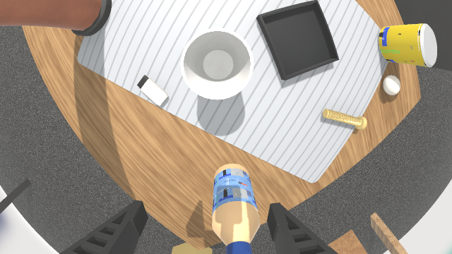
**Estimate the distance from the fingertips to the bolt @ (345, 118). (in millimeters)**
Measured at the fingertips, my distance to the bolt @ (345, 118) is 286 mm.

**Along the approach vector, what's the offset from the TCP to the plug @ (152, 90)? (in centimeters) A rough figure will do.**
Ignoring sideways offset, the plug @ (152, 90) is ahead of the fingertips along the gripper's pointing direction by 19 cm.

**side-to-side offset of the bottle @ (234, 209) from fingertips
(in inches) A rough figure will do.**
For the fingers to line up with the bottle @ (234, 209), the hand should shift 1 in right.

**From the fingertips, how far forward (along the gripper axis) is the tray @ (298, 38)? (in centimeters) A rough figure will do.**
The forward distance from the fingertips along the approach axis to the tray @ (298, 38) is 20 cm.

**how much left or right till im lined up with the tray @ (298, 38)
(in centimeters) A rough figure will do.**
To line the gripper up with the tray @ (298, 38), it needs to move 12 cm right.

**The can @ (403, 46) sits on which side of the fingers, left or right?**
The can @ (403, 46) is positioned to the gripper's right.

